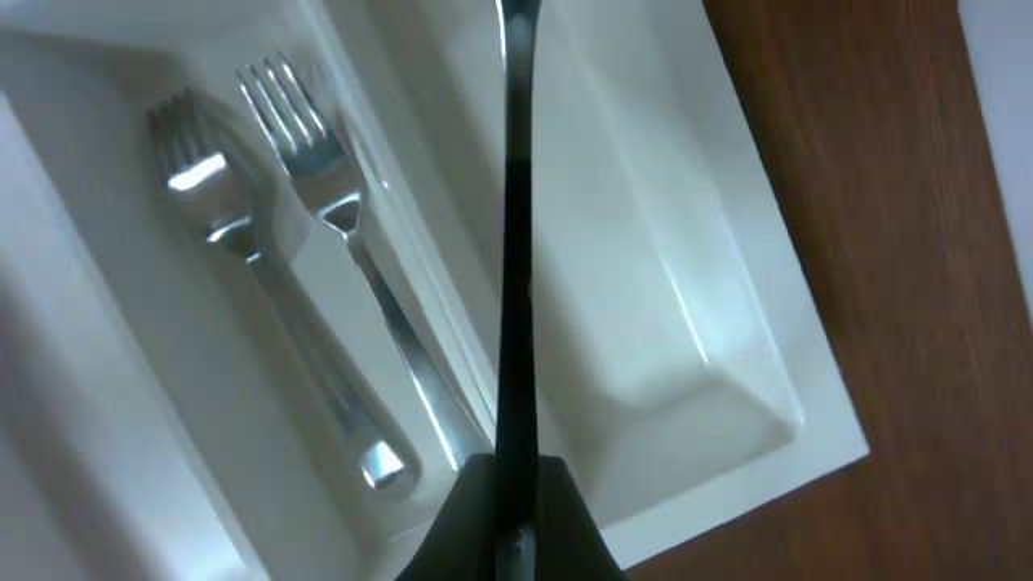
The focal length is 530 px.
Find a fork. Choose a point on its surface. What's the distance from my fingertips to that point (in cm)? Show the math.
Where the fingertips would meet: at (510, 481), depth ≈ 9.5 cm
Fork: at (202, 183), depth ≈ 20.9 cm
Ahead = object depth − fingertip depth = 20.9 − 9.5 = 11.4 cm
Right of the fingertips ≈ -12.4 cm
Down from the fingertips ≈ -7.7 cm
Distance = √(ahead² + right² + down²) = √(11.4² + (-12.4)² + (-7.7)²) = 18.5 cm
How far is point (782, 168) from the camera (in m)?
0.23
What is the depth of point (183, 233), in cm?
21.1
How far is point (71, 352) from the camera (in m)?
0.21
